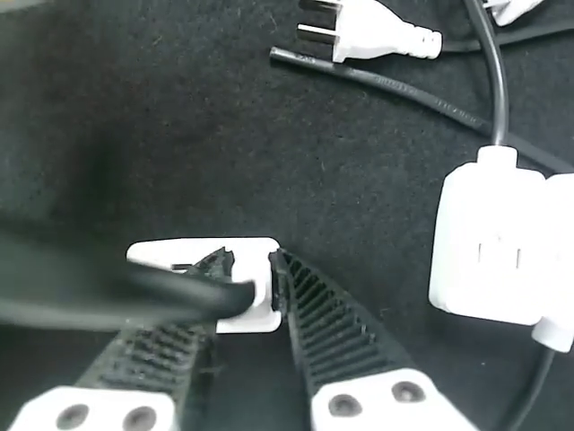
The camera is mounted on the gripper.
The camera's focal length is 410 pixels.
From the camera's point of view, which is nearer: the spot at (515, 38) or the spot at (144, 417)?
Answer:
The spot at (144, 417)
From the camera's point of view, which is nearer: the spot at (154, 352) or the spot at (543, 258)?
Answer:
The spot at (154, 352)
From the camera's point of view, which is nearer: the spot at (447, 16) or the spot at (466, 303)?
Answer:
The spot at (466, 303)
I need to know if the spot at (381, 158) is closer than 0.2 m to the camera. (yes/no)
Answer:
Yes
